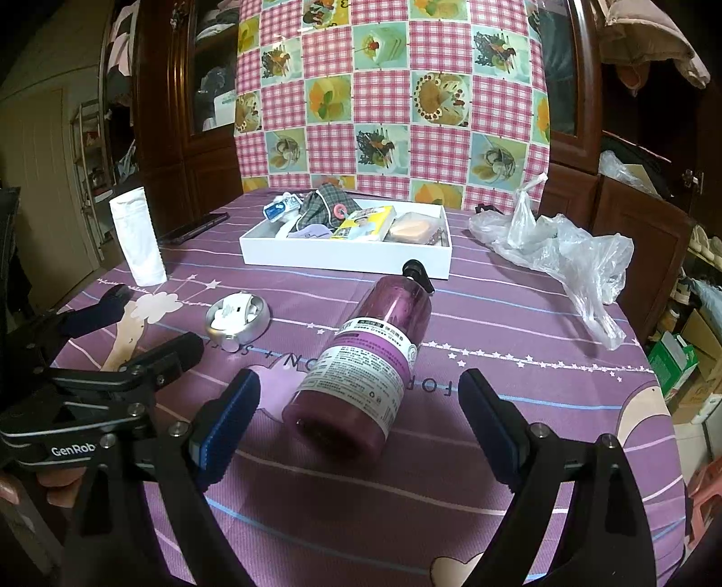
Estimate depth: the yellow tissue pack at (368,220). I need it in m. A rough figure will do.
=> 0.35
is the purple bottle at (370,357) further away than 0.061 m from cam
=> Yes
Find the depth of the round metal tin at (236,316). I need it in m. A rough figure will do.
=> 0.23
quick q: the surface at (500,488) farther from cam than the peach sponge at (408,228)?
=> No
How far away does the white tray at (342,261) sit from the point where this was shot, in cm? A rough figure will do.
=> 32
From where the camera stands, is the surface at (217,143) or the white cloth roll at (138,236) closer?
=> white cloth roll at (138,236)
